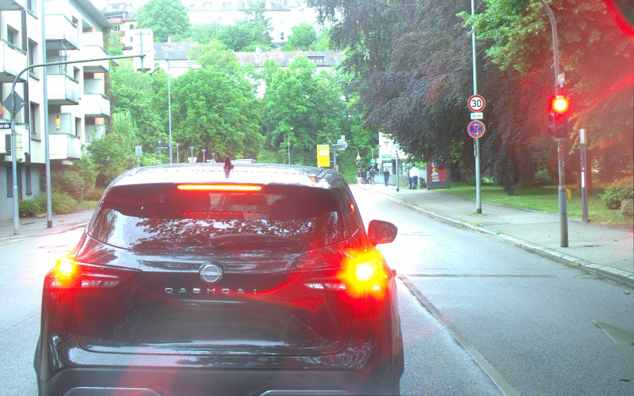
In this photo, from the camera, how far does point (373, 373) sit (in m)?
5.17

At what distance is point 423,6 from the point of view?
6161cm

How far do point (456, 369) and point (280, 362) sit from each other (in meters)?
4.49

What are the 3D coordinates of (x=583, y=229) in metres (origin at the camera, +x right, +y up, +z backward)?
(6.81, -0.89, -28.65)

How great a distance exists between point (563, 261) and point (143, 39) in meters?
18.7

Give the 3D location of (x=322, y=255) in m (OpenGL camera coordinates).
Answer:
(0.03, -0.28, -5.14)

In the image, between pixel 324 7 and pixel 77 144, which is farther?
pixel 324 7

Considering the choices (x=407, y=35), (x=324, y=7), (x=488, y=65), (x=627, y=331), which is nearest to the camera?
(x=627, y=331)

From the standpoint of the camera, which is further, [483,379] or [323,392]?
[483,379]

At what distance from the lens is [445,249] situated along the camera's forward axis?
939 inches

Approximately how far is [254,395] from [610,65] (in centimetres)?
3261

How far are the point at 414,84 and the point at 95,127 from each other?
20.5 meters

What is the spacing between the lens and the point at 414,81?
58.4 metres

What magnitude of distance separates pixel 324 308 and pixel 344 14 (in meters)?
59.0

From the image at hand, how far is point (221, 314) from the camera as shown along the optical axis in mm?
5119

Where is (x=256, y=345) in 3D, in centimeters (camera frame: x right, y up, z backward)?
(-27, -68, -512)

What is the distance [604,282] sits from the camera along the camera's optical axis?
1695 centimetres

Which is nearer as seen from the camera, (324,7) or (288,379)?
(288,379)

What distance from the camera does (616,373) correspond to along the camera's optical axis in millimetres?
9096

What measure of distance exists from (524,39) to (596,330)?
21017 millimetres

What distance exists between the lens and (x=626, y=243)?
77.6 ft

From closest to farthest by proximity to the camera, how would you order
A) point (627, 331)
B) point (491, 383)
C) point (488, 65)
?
1. point (491, 383)
2. point (627, 331)
3. point (488, 65)

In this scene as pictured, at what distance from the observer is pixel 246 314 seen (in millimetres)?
5107
